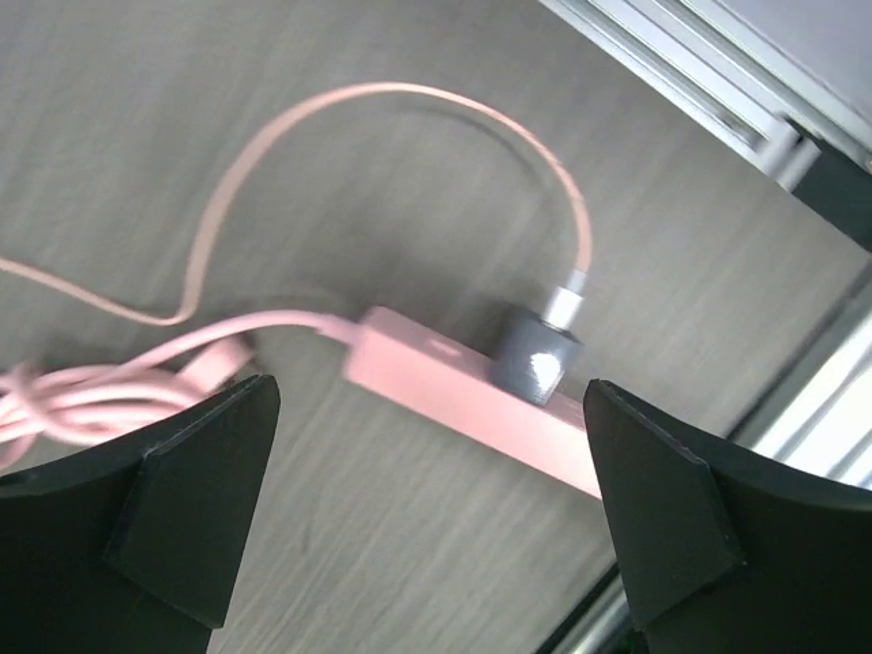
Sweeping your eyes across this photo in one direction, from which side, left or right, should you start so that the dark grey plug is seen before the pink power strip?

Right

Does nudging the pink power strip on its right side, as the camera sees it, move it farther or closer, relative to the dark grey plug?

Farther

